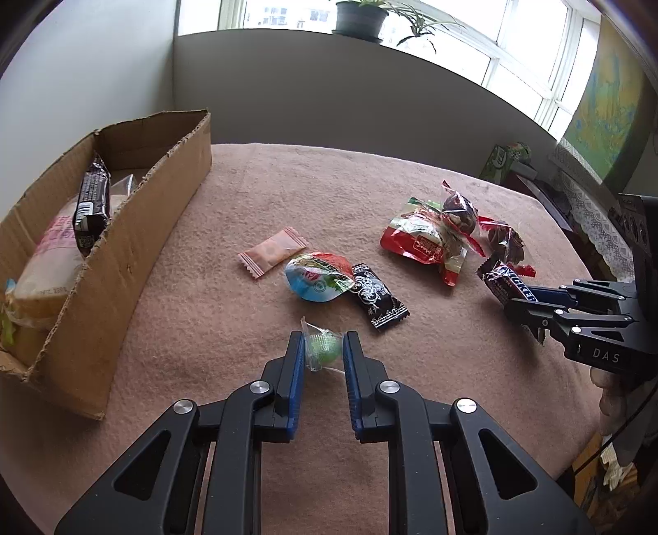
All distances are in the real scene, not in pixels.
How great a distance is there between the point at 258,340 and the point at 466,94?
922mm

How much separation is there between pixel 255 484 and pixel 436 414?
5.6 centimetres

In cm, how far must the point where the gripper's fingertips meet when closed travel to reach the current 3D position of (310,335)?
1.4

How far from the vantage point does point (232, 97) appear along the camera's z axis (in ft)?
1.795

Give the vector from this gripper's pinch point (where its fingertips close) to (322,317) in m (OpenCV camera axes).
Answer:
(-0.001, -0.008, 0.017)

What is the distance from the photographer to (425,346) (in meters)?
0.145

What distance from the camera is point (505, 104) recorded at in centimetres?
58.9

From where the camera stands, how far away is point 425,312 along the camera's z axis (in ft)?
0.532

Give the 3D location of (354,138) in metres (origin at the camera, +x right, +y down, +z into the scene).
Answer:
(0.095, -0.420, 0.705)

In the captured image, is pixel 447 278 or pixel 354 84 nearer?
pixel 447 278

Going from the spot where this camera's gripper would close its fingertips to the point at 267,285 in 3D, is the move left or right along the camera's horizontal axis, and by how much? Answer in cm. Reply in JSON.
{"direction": "left", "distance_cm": 3.5}

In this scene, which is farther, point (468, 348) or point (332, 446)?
point (468, 348)

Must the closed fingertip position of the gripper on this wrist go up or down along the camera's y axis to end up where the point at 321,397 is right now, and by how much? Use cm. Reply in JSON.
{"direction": "down", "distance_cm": 2.8}

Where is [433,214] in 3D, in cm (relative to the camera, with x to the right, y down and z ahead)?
(10.9, -5.9, 23.1)

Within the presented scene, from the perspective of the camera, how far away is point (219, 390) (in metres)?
0.109

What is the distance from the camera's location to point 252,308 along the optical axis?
0.144m

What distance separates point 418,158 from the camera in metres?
0.778

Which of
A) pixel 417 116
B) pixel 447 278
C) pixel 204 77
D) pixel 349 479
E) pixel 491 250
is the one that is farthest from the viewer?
pixel 417 116

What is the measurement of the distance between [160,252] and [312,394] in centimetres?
14.0

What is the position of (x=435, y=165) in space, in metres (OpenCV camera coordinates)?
(0.407, -0.394, 0.803)

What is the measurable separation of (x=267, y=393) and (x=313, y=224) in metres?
0.150

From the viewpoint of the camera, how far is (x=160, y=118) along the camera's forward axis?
187 mm

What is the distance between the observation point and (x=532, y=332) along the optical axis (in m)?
0.156

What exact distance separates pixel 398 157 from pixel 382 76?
0.294 meters

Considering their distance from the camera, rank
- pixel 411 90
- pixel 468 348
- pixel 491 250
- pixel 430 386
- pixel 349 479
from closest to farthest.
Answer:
pixel 349 479 → pixel 430 386 → pixel 468 348 → pixel 491 250 → pixel 411 90

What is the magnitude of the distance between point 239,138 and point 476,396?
0.792 m

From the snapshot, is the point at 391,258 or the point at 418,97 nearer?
the point at 391,258
